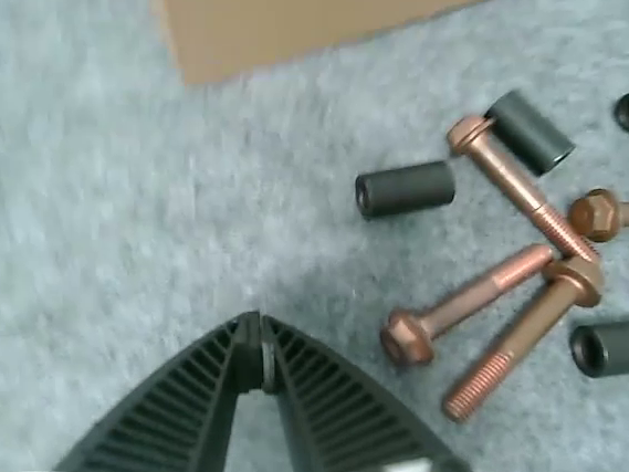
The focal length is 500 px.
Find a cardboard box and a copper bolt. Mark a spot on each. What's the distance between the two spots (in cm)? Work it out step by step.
Cardboard box: at (228, 24), depth ≈ 19.1 cm
Copper bolt: at (576, 279), depth ≈ 17.8 cm
Offset across the image ≈ 15.8 cm
Depth offset = 19.1 − 17.8 = 1.3 cm
Straight-line distance = √(offset across the image² + depth offset²) = √(15.8² + 1.3²) = 15.9 cm
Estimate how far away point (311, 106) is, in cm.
21.8
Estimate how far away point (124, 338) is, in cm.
17.7
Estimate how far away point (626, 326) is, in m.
0.172
